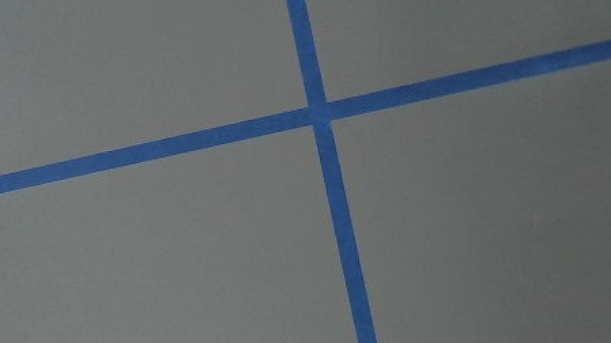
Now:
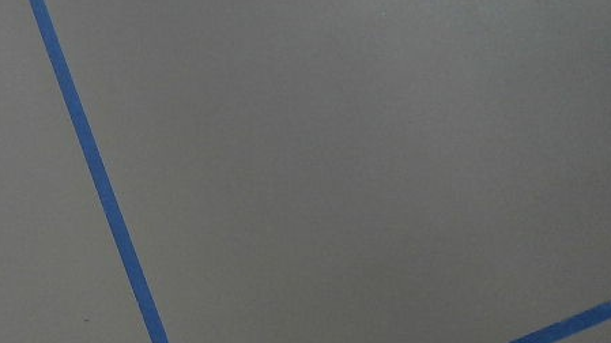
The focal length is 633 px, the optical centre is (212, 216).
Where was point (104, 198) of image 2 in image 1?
out of view
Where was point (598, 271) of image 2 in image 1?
out of view
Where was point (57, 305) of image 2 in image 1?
out of view
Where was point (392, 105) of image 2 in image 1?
out of view
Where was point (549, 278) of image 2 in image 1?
out of view
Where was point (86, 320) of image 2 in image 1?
out of view
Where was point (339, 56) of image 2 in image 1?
out of view
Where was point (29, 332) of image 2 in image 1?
out of view
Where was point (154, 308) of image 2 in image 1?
out of view
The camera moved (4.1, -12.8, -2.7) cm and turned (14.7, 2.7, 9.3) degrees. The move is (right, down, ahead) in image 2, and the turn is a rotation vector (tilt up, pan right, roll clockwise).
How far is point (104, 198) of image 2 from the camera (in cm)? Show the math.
Match in image 1: out of view, so can't triangulate
Depth: about 41.8 cm
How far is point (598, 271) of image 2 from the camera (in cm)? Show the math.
Match in image 1: out of view, so can't triangulate
Depth: about 39.3 cm
